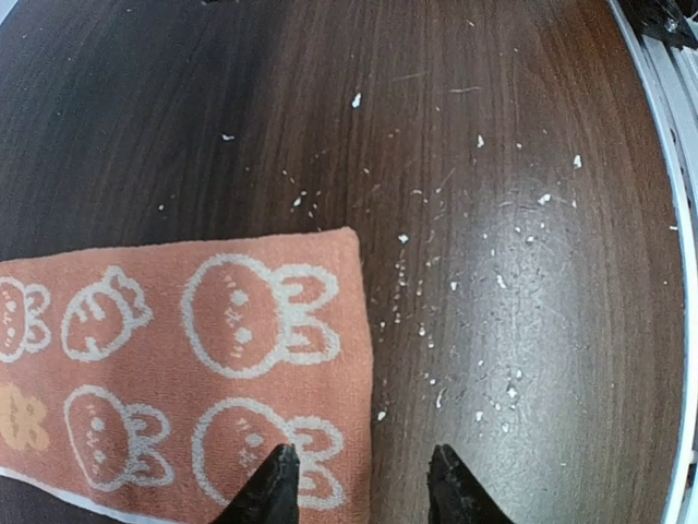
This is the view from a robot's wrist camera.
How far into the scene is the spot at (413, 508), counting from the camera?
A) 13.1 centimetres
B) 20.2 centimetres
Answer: A
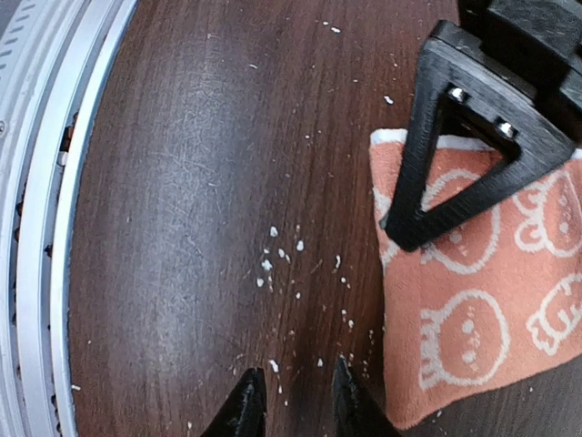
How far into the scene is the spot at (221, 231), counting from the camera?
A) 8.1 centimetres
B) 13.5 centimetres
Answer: B
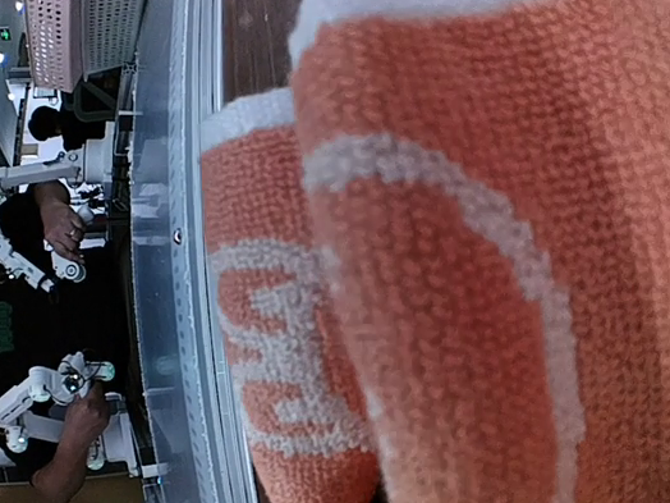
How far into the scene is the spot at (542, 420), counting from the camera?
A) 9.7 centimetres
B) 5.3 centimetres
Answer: B
